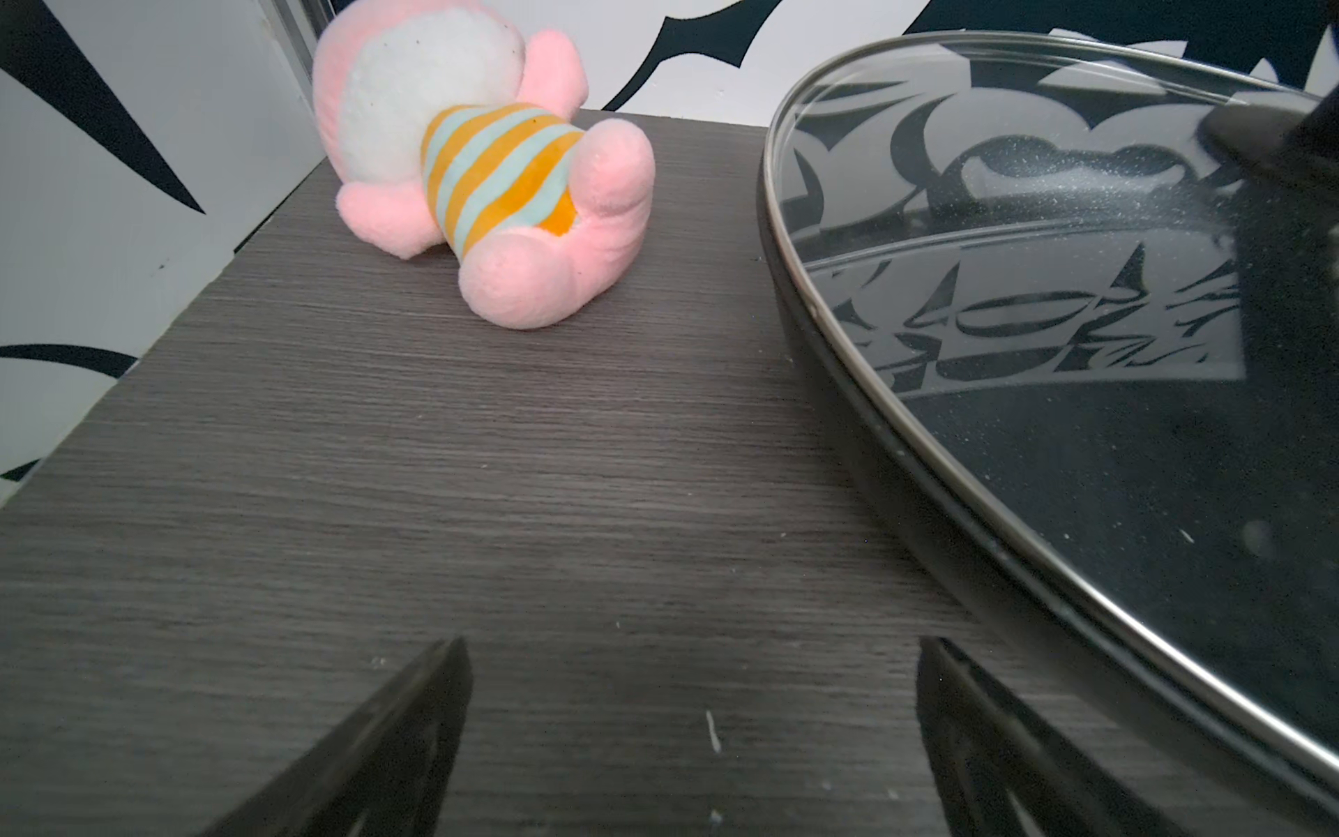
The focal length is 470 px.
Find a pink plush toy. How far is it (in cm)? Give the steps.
Pixel: (492, 181)
Opposite edges: (318, 44), (638, 250)
Apparent span = √((638 - 318)² + (250 - 44)²) = 381 px
Real span ≈ 15.7 cm
Depth = focal length × real span / apparent span = 470 × 15.7 / 381 = 19.4 cm
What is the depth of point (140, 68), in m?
0.26
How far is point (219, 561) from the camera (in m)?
0.15
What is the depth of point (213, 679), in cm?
13.3
